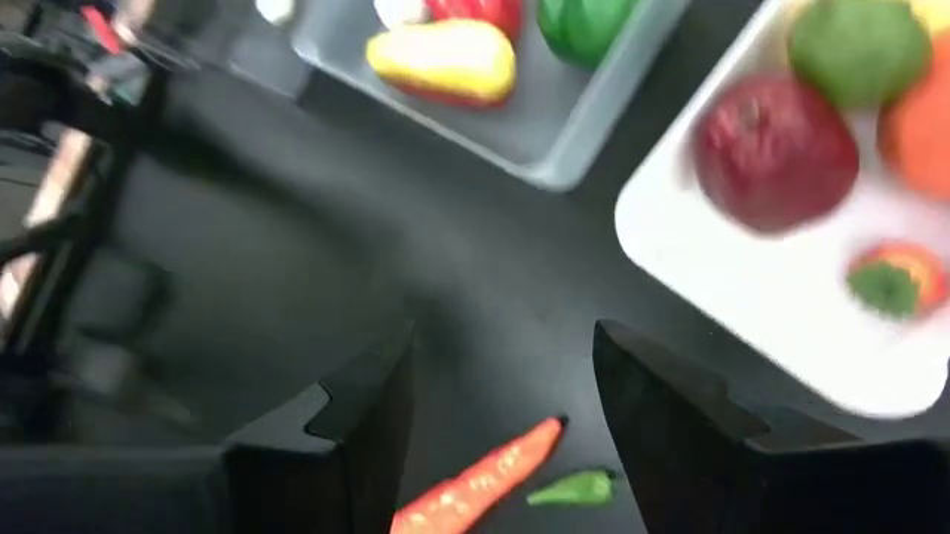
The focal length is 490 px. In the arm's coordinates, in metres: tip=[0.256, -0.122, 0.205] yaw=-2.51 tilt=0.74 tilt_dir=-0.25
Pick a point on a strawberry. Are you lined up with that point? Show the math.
Strawberry: at (895, 273)
Spot straight below the gripper: (667, 356)
Gap right in the image ≈ 0.105 m
Gap up in the image ≈ 0.036 m
Image right, in the arm's axes = (cos(yaw), sin(yaw)) = (cos(-2.51), sin(-2.51)) = (-0.807, -0.590)
Image up, in the arm's axes = (-sin(yaw), cos(yaw)) = (0.590, -0.807)
Move = gap right × image right + gap up × image up = 0.105 × (-0.807, -0.590) + 0.036 × (0.590, -0.807) = (-0.063, -0.091) m
Goal = tip + move = (0.256, -0.122) + (-0.063, -0.091) = (0.193, -0.213) m
Length of the move = √((-0.063)² + (-0.091)²) = 0.111 m
Lined up (within 0.02 m)? 0.111 ≥ 0.02, so no
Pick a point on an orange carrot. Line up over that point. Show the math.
Orange carrot: at (450, 506)
Spot straight below the gripper: (667, 356)
Gap right in the image ≈ -0.133 m
Gap up in the image ≈ -0.096 m
Image right, in the arm's axes = (cos(yaw), sin(yaw)) = (cos(-2.51), sin(-2.51)) = (-0.807, -0.590)
Image up, in the arm's axes = (-sin(yaw), cos(yaw)) = (0.590, -0.807)
Move = gap right × image right + gap up × image up = -0.133 × (-0.807, -0.590) + (-0.096) × (0.590, -0.807) = (0.051, 0.156) m
Goal = tip + move = (0.256, -0.122) + (0.051, 0.156) = (0.307, 0.034) m
Length of the move = √(0.051² + 0.156²) = 0.164 m
Lined up already (within 0.02 m)? 0.164 ≥ 0.02, so no
